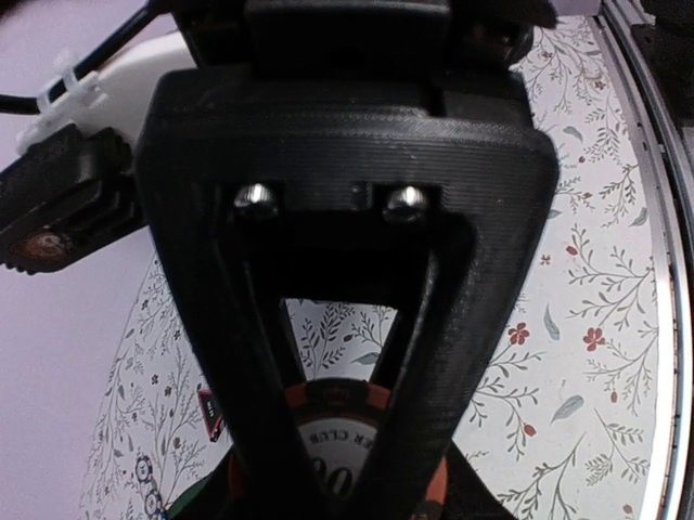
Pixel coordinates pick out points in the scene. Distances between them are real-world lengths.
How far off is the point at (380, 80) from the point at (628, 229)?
Estimated: 318 mm.

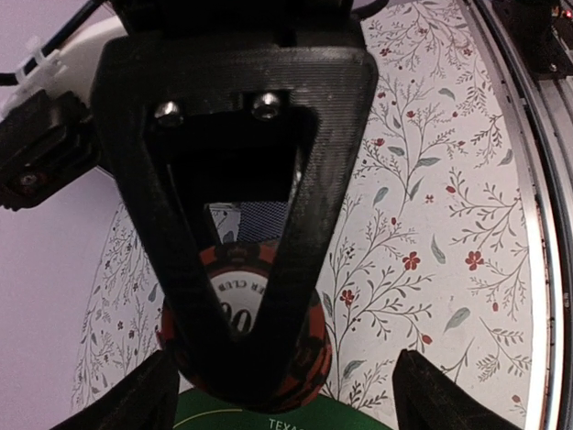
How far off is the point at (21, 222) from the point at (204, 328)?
Estimated: 580 mm.

